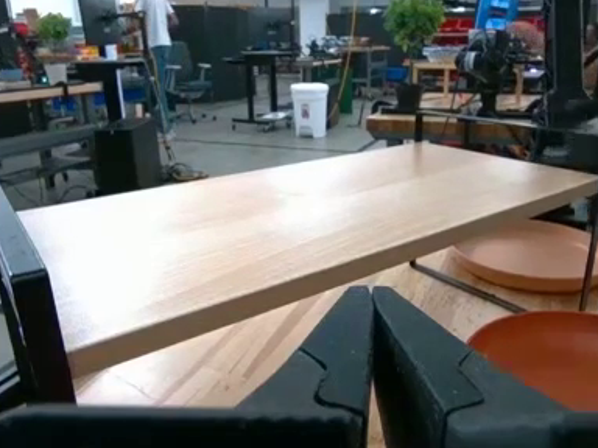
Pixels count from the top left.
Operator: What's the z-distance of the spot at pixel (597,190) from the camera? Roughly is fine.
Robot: 411 millimetres
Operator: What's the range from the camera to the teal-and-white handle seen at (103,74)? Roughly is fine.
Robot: not in frame
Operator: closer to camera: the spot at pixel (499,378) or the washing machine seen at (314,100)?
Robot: no washing machine in this image
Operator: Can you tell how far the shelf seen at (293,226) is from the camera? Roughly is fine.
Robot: 313 millimetres
